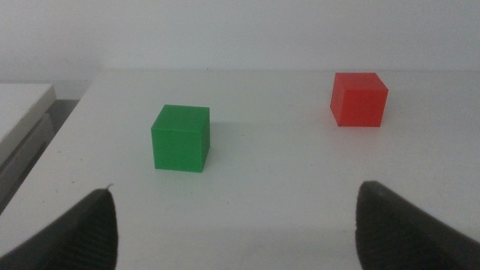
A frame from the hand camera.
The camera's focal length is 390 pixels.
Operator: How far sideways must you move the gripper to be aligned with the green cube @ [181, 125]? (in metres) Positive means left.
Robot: +0.045
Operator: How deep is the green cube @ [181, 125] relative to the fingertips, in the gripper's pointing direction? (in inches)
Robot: 10.1
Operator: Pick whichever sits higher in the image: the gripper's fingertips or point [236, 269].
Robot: the gripper's fingertips
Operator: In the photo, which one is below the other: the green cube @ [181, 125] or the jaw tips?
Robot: the jaw tips
